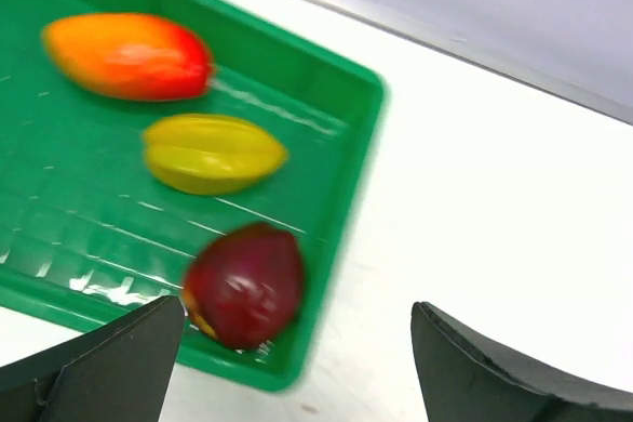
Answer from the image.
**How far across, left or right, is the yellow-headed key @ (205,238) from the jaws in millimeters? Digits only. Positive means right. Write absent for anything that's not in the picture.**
absent

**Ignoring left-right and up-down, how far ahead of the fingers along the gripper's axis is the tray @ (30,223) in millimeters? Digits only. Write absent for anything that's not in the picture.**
126

